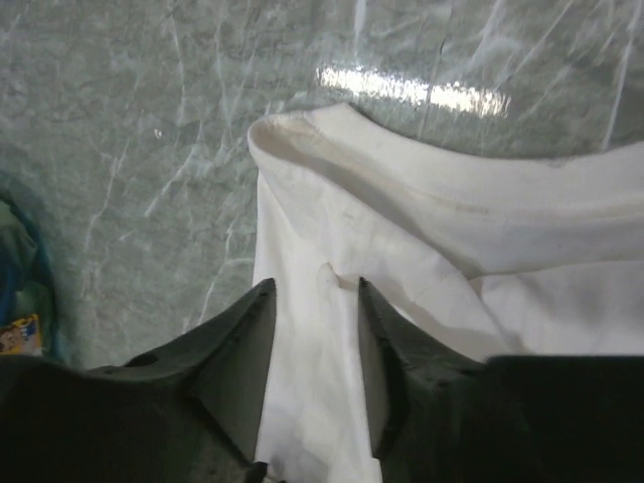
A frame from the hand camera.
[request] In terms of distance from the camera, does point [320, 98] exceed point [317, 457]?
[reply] No.
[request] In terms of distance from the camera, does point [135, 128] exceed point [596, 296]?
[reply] Yes.
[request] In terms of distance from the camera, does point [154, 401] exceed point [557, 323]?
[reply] No.
